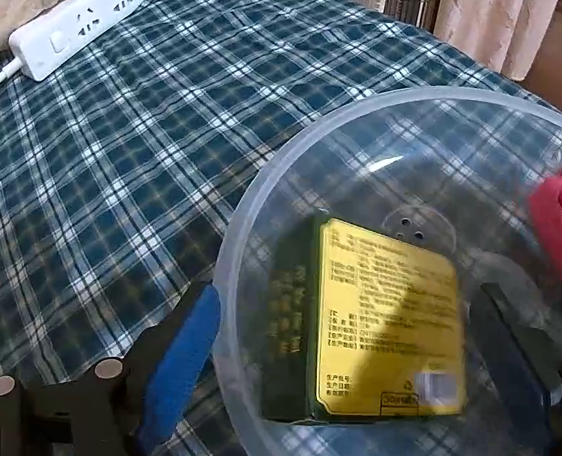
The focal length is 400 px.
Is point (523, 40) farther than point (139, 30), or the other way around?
point (523, 40)

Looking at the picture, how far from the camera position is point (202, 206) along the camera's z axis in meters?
0.202

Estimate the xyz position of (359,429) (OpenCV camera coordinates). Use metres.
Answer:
(0.028, 0.081, 0.143)

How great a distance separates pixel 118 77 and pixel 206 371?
22.1cm

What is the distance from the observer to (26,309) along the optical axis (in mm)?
178

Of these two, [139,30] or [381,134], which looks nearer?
[381,134]

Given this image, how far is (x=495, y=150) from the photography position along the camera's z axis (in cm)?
20.8

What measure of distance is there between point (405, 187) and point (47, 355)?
202 millimetres

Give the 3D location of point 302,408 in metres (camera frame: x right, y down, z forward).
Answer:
(0.005, 0.052, 0.107)

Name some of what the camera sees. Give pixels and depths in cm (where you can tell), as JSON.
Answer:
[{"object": "white power strip", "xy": [100, 21], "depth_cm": 29.9}, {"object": "clear plastic bowl", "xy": [237, 220]}]

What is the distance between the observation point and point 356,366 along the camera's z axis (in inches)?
4.42

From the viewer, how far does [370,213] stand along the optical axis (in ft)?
0.636

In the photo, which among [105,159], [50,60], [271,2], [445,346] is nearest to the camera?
[445,346]

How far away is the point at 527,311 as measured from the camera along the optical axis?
159mm

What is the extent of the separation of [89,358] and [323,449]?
109 mm

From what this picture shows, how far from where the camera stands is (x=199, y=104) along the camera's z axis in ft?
0.802

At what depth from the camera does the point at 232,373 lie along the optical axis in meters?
0.129

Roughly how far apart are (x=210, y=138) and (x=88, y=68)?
0.149 metres
